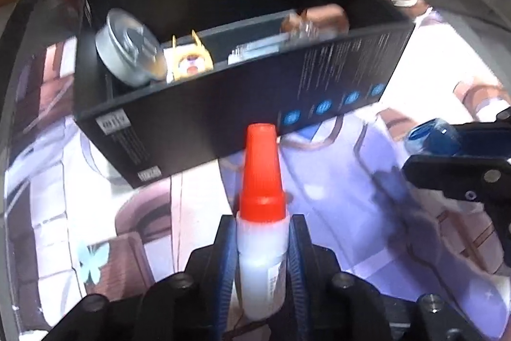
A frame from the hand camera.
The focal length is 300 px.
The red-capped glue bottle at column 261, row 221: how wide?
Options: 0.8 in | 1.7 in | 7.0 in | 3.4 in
0.8 in
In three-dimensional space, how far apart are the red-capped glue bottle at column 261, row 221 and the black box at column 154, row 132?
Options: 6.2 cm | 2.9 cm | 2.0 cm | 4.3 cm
6.2 cm
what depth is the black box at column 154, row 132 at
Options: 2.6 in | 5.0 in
5.0 in
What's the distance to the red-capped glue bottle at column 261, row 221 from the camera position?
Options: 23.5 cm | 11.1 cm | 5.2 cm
11.1 cm
